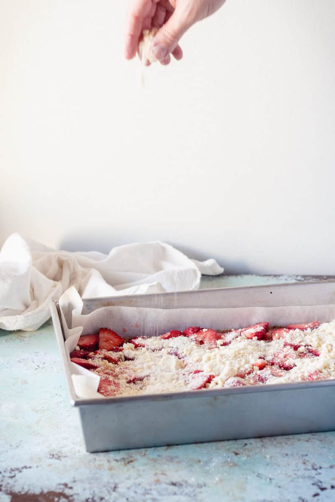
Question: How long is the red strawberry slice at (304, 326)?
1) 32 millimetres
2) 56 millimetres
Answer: 1)

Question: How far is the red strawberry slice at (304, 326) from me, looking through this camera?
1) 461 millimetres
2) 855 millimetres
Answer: 2)

